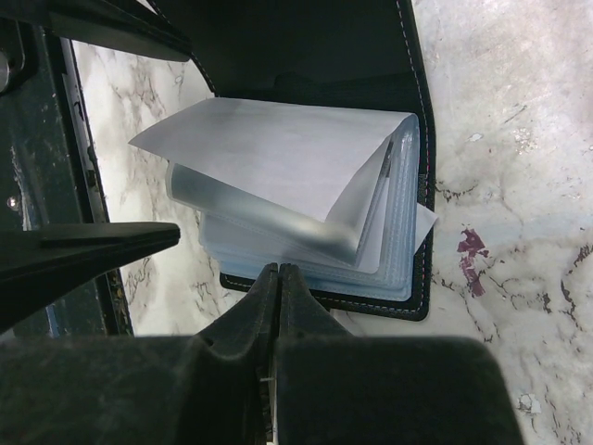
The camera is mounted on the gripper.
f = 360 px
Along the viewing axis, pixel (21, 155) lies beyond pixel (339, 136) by 160 millimetres.
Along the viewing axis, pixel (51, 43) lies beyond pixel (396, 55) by 136 millimetres.
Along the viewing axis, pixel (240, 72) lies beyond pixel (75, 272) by 52 millimetres.
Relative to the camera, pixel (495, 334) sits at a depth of 135 millimetres.
